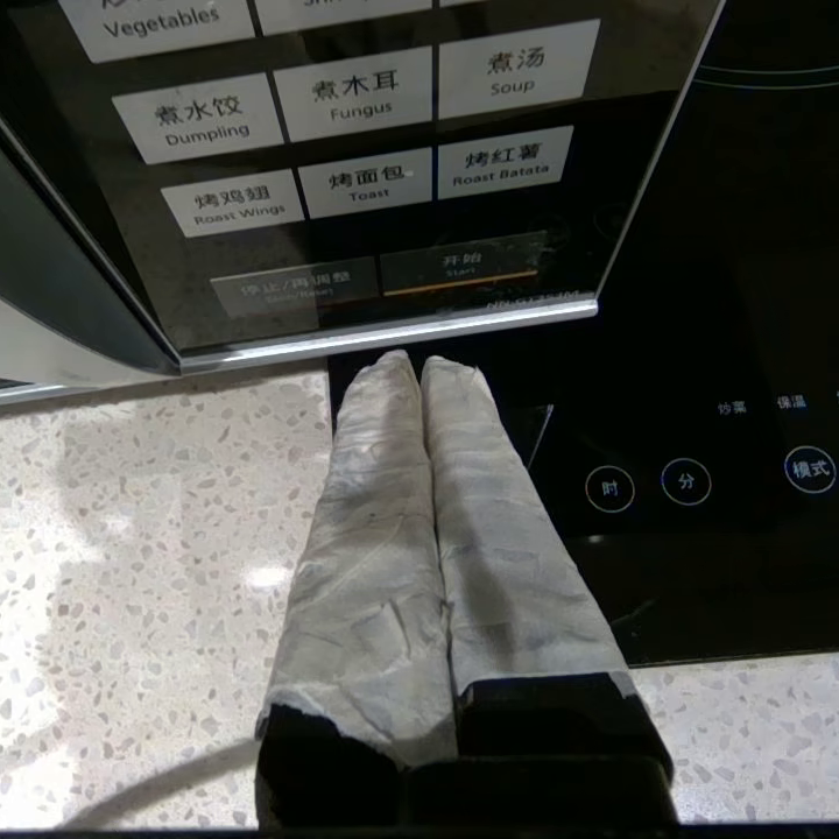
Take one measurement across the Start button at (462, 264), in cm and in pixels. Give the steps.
Actual size ≈ 3.4 cm
Endpoints: (381, 277), (545, 252)
Apparent size = √((545 - 381)² + (277 - 252)²) = 166 px
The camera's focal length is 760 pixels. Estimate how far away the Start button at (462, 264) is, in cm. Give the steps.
Depth = focal length · actual size / apparent size = 760 · 3.4 / 166 = 15.6 cm
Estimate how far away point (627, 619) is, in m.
0.186
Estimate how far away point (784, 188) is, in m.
0.220
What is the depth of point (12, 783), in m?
0.194
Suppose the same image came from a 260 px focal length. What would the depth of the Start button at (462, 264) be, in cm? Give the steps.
Depth = focal length · actual size / apparent size = 260 · 3.4 / 166 = 5.3 cm
